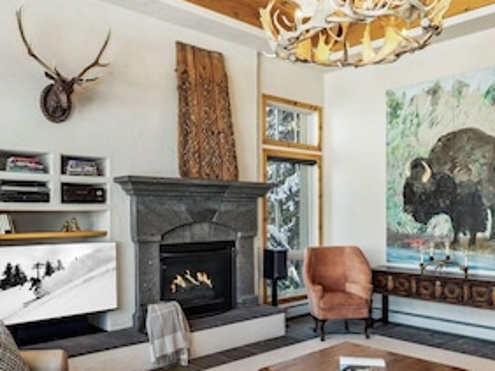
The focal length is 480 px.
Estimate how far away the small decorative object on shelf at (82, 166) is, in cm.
484.0
